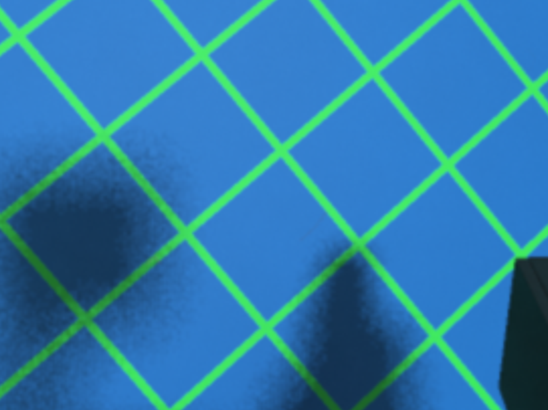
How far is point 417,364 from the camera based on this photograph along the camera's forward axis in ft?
0.729

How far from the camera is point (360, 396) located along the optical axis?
0.722 ft

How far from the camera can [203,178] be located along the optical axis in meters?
0.208

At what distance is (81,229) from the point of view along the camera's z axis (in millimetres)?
204

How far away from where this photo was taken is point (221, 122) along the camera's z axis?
20.7 cm

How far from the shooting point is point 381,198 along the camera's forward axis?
0.710ft
